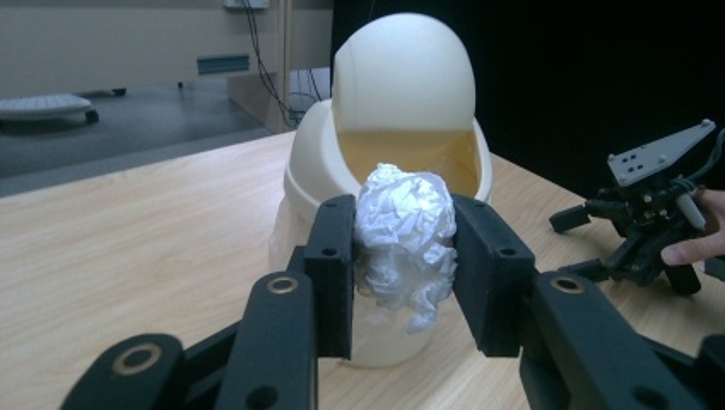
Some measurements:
shallower of the surface at (62, 390) and the ball near (402, 234) = ball near (402, 234)
the surface at (399, 99) camera range (millimeters) = 205
depth of the surface at (253, 94) (millimeters) = 1905
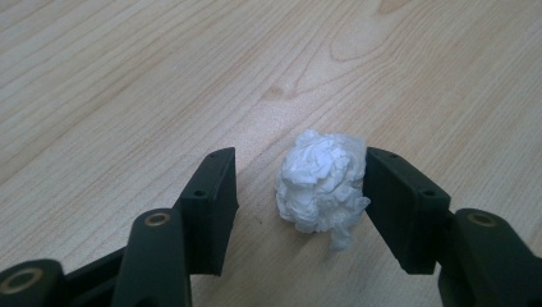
shallower of the crumpled white paper ball near (322, 179) and the surface at (278, 27) = crumpled white paper ball near (322, 179)
the surface at (183, 55) camera range (millimeters) = 135
depth of the surface at (21, 227) (millimeters) = 107
